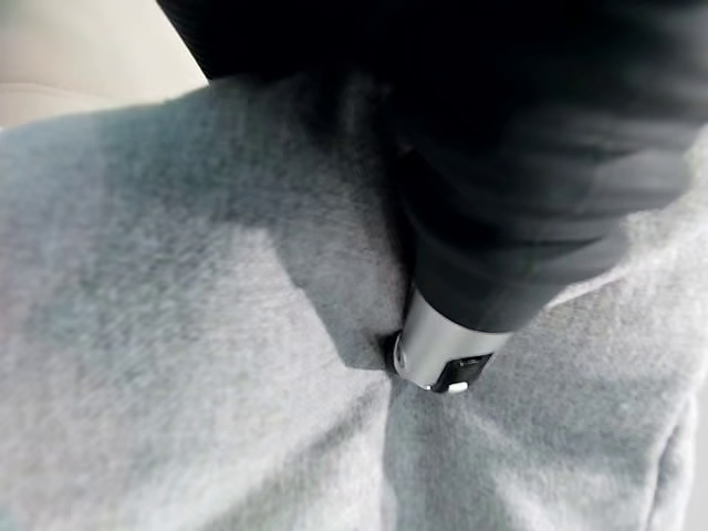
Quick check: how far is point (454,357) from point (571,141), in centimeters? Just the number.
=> 4.7
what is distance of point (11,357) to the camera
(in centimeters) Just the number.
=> 6.3
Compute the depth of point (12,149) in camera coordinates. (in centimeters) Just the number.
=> 6.7
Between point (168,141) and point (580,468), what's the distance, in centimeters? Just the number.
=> 13.0
